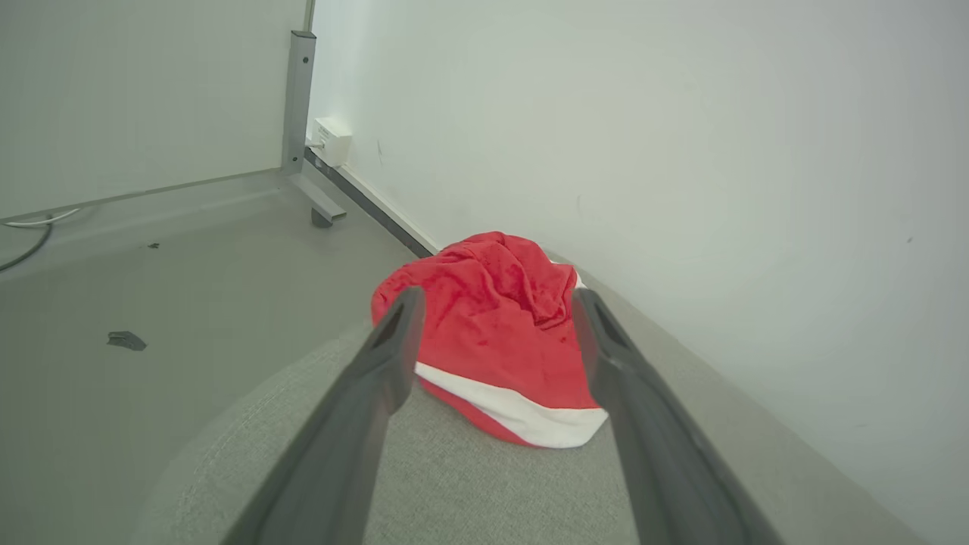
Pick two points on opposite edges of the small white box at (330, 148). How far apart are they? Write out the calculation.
True size ≈ 11.3 cm
Opposite edges: (329, 165), (333, 119)
Size in pixels = √((333 - 329)² + (165 - 119)²) = 46 px
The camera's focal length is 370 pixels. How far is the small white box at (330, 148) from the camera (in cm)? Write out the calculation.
Distance from the camera = focal length · true size / size in pixels = 370 · 11.3 / 46 = 90.9 cm
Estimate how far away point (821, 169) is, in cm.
48.2
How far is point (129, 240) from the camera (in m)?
0.648
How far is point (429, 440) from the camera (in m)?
0.260
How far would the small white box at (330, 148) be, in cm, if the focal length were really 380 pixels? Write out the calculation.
Distance from the camera = focal length · true size / size in pixels = 380 · 11.3 / 46 = 93.3 cm
